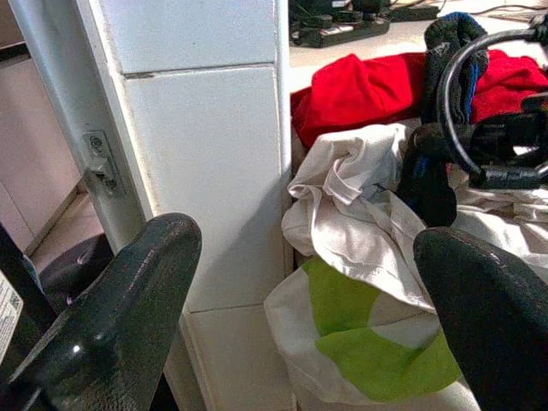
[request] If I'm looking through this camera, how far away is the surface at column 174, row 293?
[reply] Looking through the camera, the surface at column 174, row 293 is about 83 millimetres away.
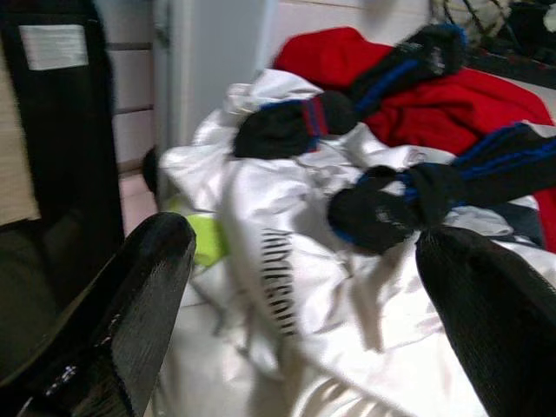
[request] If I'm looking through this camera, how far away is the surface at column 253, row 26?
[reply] Looking through the camera, the surface at column 253, row 26 is about 412 millimetres away.
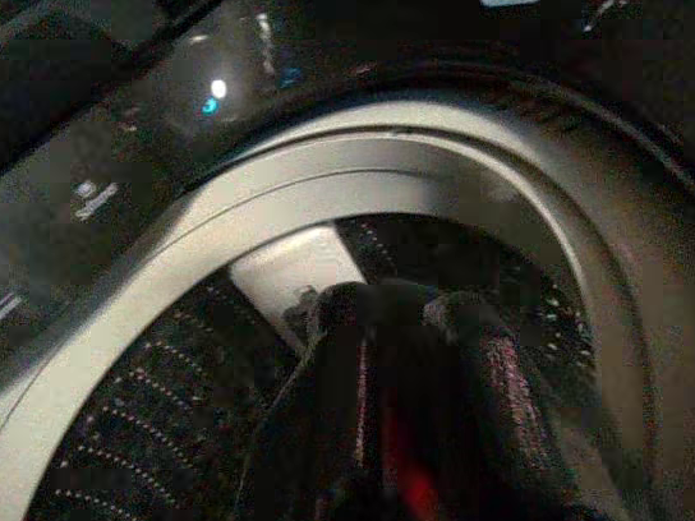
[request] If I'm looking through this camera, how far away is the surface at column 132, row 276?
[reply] Looking through the camera, the surface at column 132, row 276 is about 438 millimetres away.
